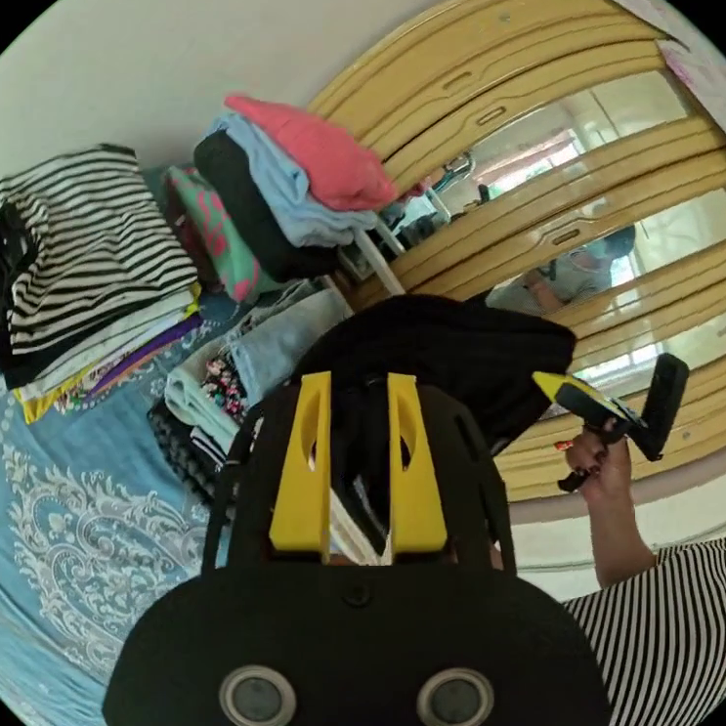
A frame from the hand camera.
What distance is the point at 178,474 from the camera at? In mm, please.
approx. 511 millimeters
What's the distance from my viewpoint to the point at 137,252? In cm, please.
approx. 35.5 centimeters
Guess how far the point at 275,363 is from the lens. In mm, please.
approx. 361 millimeters
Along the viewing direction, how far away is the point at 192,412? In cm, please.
approx. 34.3 centimeters
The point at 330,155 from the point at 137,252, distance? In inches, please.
approx. 15.6 inches
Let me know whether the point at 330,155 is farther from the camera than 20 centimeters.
yes
